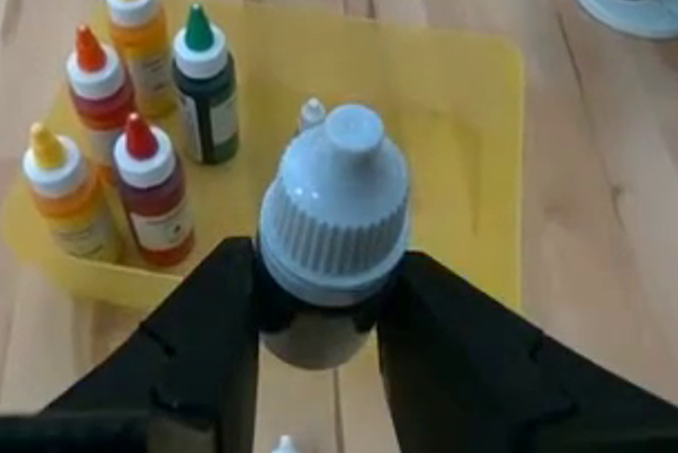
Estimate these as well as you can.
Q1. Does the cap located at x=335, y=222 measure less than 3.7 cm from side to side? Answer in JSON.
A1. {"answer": true}

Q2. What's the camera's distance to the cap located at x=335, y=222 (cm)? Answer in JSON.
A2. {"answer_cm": 7.6}

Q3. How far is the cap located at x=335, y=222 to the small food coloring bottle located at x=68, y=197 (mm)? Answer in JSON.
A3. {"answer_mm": 287}

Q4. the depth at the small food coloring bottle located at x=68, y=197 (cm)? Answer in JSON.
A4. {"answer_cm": 34.4}

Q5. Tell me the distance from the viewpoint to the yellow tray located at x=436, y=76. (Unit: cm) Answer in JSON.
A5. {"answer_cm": 47.2}

